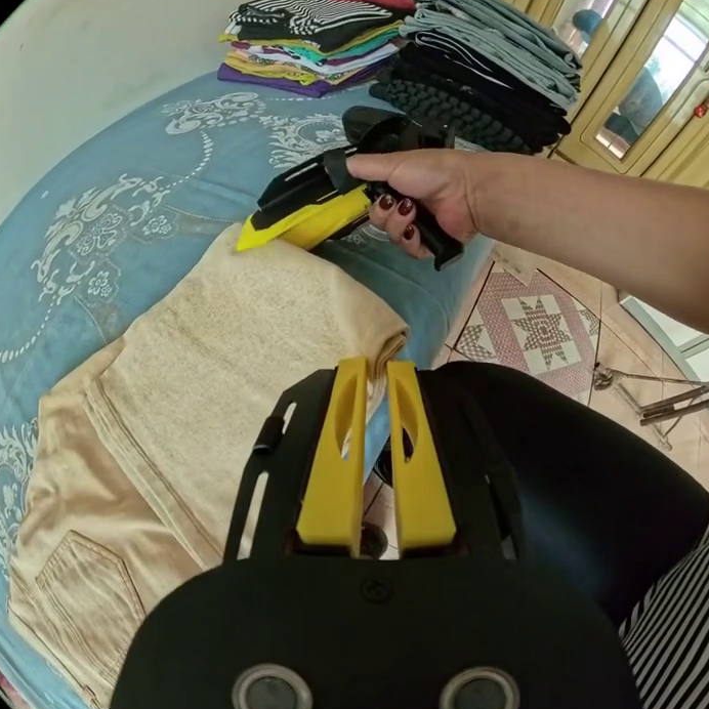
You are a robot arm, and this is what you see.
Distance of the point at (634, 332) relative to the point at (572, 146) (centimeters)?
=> 132.1
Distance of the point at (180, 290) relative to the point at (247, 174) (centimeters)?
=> 29.9
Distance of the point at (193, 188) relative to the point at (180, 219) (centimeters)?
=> 9.4
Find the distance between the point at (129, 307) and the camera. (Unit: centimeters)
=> 36.2
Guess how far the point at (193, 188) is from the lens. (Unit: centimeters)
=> 46.5
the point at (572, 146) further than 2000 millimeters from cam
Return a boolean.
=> false
